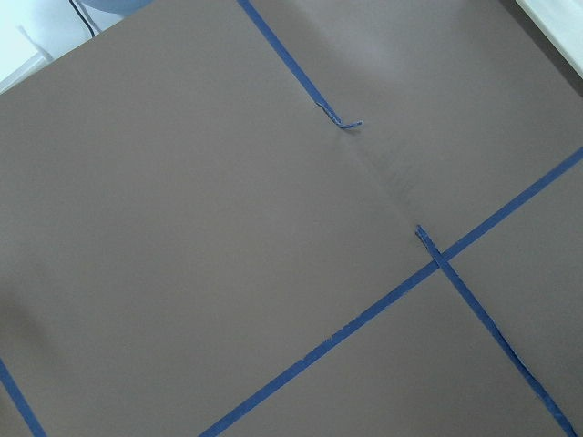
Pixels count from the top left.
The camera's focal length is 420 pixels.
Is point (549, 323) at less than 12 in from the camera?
no
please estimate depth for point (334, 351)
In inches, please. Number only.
15.8
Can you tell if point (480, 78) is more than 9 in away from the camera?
yes
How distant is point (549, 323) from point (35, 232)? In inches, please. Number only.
20.0
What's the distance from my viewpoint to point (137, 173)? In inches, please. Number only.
16.7
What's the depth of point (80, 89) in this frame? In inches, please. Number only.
17.2
